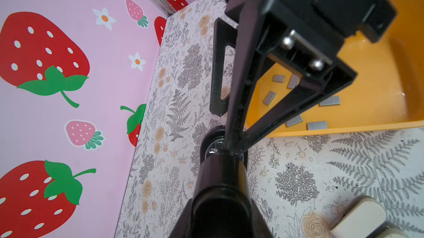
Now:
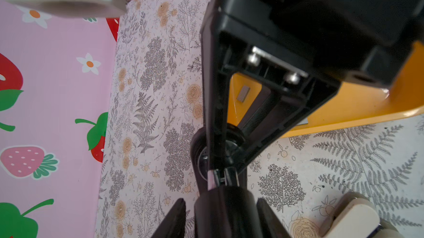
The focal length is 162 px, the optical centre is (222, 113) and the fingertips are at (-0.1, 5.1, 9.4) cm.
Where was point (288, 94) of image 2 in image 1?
[309, 80]
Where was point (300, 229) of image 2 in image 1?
[311, 224]
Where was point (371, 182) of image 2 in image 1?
[384, 189]
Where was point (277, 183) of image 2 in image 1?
[293, 180]
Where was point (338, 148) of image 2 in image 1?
[354, 154]
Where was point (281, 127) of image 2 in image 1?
[297, 108]
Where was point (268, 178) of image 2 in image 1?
[284, 174]
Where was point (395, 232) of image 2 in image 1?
[401, 231]
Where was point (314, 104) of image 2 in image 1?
[330, 91]
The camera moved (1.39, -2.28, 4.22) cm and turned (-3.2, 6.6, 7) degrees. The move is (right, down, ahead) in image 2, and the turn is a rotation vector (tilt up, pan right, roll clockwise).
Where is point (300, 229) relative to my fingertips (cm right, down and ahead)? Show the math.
Match in image 1: (311, 224)
Lens distortion: small
Without the rotation = (311, 224) rotated by (3.2, -6.6, -7) degrees = (297, 196)
Disparity in y = 196 - 229 = -33 px
Pixels from centre = 196 - 113 = 83 px
Depth = (focal length * move down - pixels from centre * move ahead) / disparity = (162 * (-2.28) - 83 * 4.22) / (-33) = (-369.36 - 350.26) / (-33) = -719.62 / (-33) = 21.8 cm
Right of the camera ≈ 10.7 cm
Down from the camera ≈ 14.6 cm
From the fingertips = (right, down, depth) - fingertips = (10.7, 14.6, 21.8) - (-0.1, 5.1, 9.4) = (10.8, 9.5, 12.4) cm
Between the fingers? no
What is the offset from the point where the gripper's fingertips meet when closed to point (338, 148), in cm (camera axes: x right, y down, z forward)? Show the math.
Match in image 1: (354, 154)
Lens distortion: small
Without the rotation = (354, 154) rotated by (3.2, -6.6, -7) degrees = (328, 128)
Disparity in y = 128 - 148 = -20 px
Pixels from centre = 128 - 113 = 15 px
Depth = (focal length * move down - pixels from centre * move ahead) / disparity = (162 * (-2.28) - 15 * 4.22) / (-20) = (-369.36 - 63.3) / (-20) = -432.66 / (-20) = 21.6 cm
Right of the camera ≈ 15.6 cm
Down from the camera ≈ 4.3 cm
From the fingertips = (right, down, depth) - fingertips = (15.6, 4.3, 21.6) - (-0.1, 5.1, 9.4) = (15.7, -0.8, 12.2) cm
Between the fingers? no
